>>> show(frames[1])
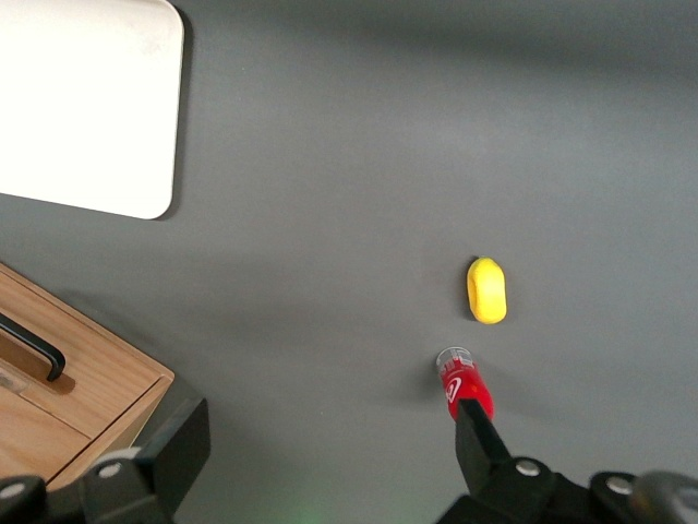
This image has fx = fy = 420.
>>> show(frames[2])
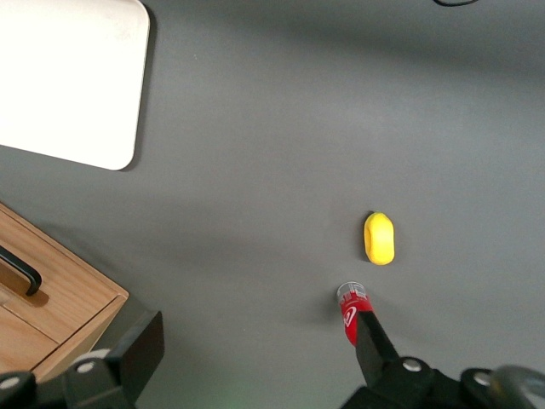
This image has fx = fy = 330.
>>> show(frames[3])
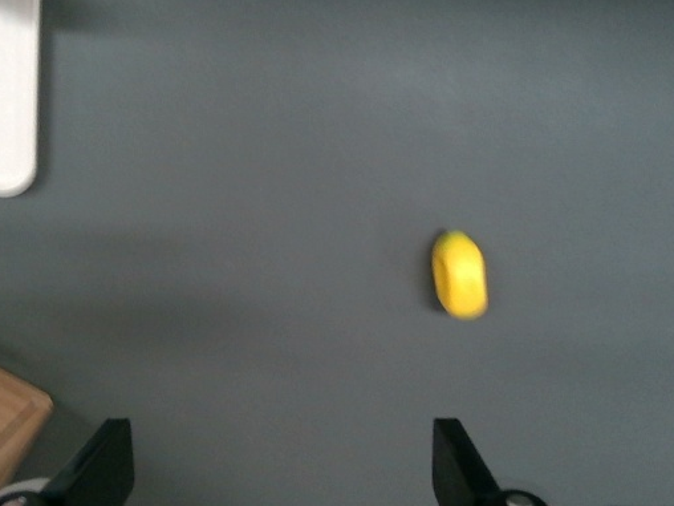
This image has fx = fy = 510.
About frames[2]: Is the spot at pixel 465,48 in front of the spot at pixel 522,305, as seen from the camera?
Yes
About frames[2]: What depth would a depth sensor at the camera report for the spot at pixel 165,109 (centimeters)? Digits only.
53.1
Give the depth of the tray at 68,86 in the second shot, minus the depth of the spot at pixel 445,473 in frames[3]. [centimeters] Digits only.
40.3
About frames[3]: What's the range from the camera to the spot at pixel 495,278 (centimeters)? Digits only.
55.7
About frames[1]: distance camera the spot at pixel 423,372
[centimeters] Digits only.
60.2
